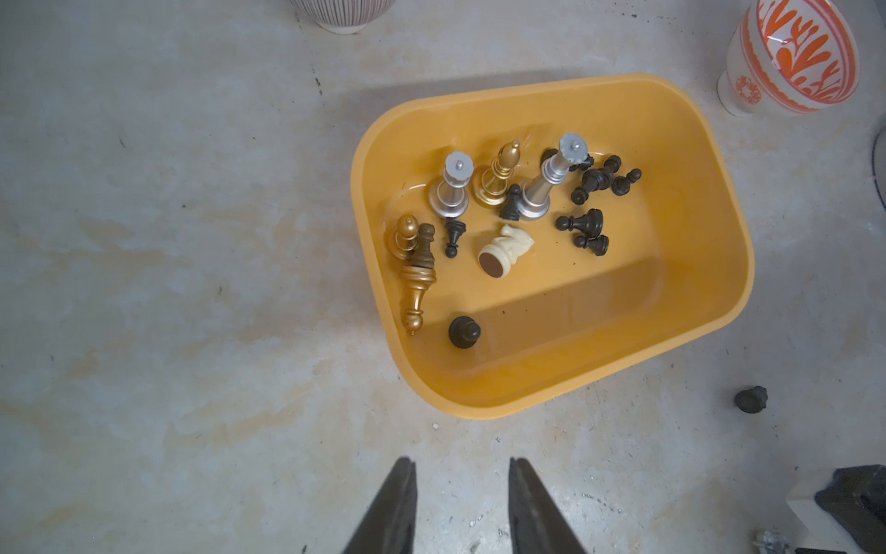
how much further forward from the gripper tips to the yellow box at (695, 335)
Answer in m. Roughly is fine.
0.09 m
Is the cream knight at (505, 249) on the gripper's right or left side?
Right
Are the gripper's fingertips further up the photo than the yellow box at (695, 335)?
No
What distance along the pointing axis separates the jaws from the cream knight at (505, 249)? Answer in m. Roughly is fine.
0.14 m
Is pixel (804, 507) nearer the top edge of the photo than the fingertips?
No
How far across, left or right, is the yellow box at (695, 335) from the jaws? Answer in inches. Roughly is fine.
Right: 6 in
